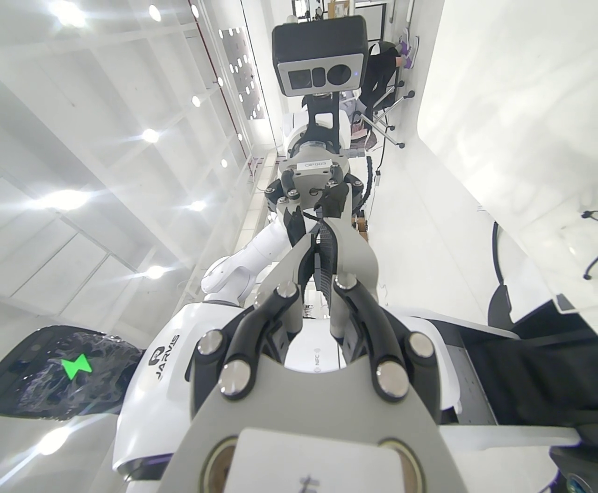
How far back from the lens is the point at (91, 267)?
3253 millimeters
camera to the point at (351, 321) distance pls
85 millimeters
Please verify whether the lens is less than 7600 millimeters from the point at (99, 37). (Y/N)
Y
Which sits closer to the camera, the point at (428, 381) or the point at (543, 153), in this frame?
the point at (428, 381)
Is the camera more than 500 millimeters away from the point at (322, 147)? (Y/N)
N
